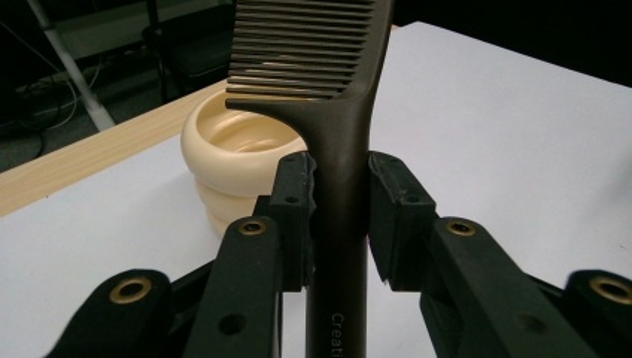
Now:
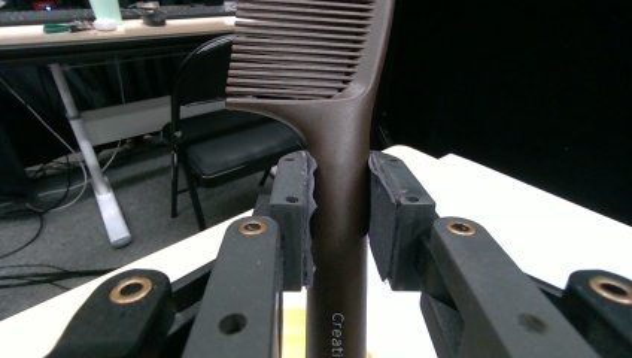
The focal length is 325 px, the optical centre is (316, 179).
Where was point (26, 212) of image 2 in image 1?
[24, 131]
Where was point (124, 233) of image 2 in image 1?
hidden
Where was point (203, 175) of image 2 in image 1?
[190, 74]
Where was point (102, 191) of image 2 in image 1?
[93, 107]
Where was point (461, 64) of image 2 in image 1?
out of view
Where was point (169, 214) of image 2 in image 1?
hidden
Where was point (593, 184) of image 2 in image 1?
[566, 62]
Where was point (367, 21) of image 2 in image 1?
moved
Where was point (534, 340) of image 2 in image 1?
on the gripper
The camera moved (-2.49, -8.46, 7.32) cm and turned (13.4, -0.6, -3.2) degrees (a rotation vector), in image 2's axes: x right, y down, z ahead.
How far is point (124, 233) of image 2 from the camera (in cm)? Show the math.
In image 1: hidden, so can't triangulate
Depth ≈ 121.9 cm
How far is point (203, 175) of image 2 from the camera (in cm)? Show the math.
In image 1: (190, 74)
Lens distortion: small
Without the rotation = (190, 74) rotated by (-13.4, 0.6, 3.2) degrees = (203, 147)
Disparity in y = 147 − 175 = -28 px
Pixels from centre = 147 − 179 = -32 px
Depth = (focal length × move down − pixels from centre × move ahead) / disparity = (325 × (-8.46) − (-32) × 7.32) / (-28) = (-2749.5 − (-234.24)) / (-28) = -2515.26 / (-28) = 89.8 cm
